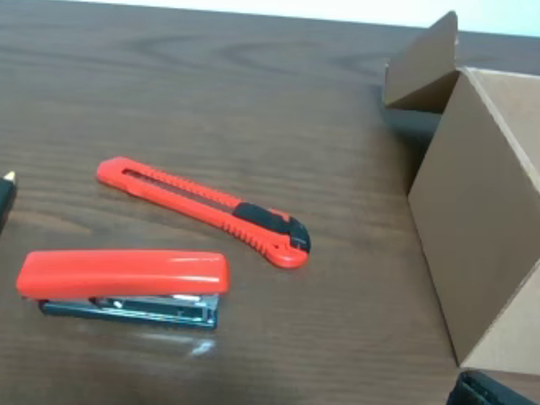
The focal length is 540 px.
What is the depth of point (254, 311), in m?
0.289
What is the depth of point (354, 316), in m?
0.292
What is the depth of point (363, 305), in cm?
29.8
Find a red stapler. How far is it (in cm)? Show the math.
Location: (144, 285)
Opposite edges: (21, 273), (224, 291)
Size in pixels = √((224 - 21)² + (291 - 273)²) = 204 px
True size ≈ 10.0 cm
Distance = focal length × true size / size in pixels = 540 × 10.0 / 204 = 26.5 cm
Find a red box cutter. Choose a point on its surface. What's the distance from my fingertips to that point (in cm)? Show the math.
Where the fingertips would meet: at (192, 399), depth ≈ 9.5 cm
Red box cutter: at (267, 228), depth ≈ 31.9 cm
Forward = object depth - fingertip depth = 31.9 - 9.5 = 22.4 cm
Right of the fingertips ≈ 4.3 cm
Down from the fingertips ≈ -2.3 cm
Distance = √(forward² + right² + down²) = √(22.4² + 4.3² + (-2.3)²) = 22.9 cm
